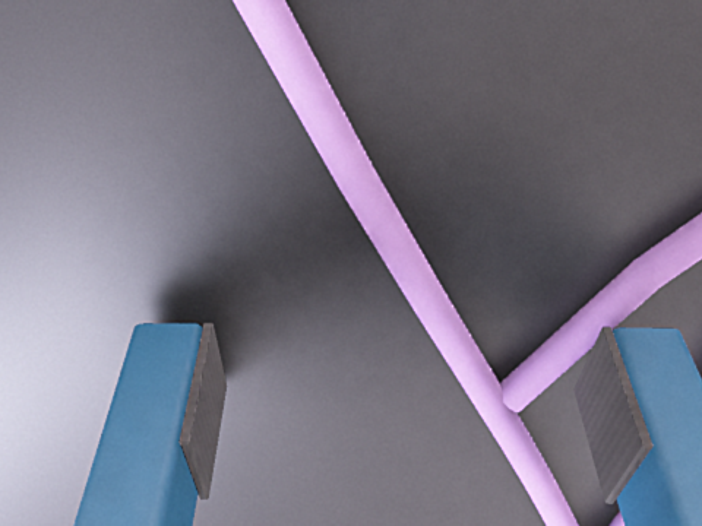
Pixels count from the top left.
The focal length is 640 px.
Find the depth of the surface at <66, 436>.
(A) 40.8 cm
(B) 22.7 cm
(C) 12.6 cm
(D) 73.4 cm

C

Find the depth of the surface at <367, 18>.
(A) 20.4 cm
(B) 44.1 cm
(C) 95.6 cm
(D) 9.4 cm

D

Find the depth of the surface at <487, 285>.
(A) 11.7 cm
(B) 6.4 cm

A

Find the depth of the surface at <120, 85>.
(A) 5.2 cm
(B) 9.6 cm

B

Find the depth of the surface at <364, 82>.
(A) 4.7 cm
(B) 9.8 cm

B

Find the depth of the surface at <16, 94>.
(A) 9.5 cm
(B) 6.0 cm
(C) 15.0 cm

A

